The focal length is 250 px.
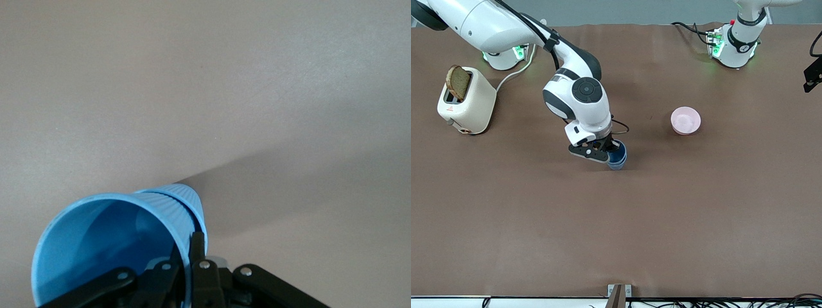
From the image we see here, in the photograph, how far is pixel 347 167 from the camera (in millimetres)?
282

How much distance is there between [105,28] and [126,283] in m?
0.280

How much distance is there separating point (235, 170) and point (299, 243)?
0.382 ft

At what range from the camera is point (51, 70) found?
292mm

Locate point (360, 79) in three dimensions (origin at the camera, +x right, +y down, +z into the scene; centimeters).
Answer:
(16.9, -8.3, 27.0)

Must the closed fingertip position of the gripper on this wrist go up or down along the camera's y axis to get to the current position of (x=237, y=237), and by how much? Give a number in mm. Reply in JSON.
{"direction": "down", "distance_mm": 40}

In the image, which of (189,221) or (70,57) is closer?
(189,221)

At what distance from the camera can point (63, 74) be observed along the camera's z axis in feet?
0.957

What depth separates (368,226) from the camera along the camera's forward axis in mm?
287

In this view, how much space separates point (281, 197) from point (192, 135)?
0.417 feet

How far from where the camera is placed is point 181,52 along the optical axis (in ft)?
0.919

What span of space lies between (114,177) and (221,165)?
0.131m

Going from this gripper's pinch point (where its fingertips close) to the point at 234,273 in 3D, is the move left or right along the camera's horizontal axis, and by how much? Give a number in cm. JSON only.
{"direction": "right", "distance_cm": 2.3}

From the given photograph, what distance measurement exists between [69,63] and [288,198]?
30.2 centimetres

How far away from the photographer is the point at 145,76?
28.6 cm

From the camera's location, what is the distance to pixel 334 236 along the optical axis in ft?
0.955

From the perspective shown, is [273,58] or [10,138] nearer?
[273,58]

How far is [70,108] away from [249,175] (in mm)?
228

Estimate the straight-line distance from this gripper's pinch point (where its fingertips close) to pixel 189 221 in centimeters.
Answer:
2.1

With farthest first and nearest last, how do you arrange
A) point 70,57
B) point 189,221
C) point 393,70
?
point 70,57, point 393,70, point 189,221

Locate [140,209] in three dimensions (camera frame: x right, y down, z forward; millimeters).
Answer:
(-60, 50, 227)

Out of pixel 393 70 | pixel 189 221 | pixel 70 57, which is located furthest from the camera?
pixel 70 57

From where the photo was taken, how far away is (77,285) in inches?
6.14

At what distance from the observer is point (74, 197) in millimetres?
308

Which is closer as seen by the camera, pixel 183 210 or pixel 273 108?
pixel 183 210

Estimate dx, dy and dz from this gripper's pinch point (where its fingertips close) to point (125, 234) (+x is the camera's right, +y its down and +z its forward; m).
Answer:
(-0.058, 0.008, 0.046)

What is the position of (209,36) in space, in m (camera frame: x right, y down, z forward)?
(0.002, -0.133, 0.276)
